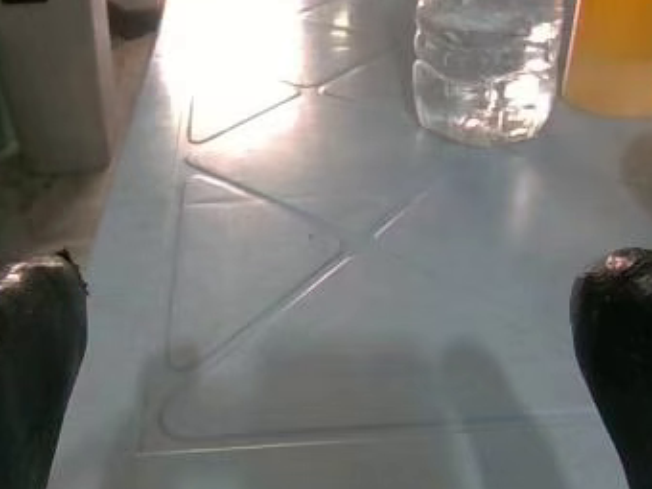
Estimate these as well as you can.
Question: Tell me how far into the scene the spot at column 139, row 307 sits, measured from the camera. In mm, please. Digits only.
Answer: 246

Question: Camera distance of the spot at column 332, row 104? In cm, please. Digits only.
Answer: 40.8

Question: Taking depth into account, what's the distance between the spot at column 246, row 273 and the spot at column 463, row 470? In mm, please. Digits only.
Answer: 106

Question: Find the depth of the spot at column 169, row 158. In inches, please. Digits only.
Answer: 13.7

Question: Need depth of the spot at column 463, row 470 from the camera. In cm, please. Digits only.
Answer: 19.2

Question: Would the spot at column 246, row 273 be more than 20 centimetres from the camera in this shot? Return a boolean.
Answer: True

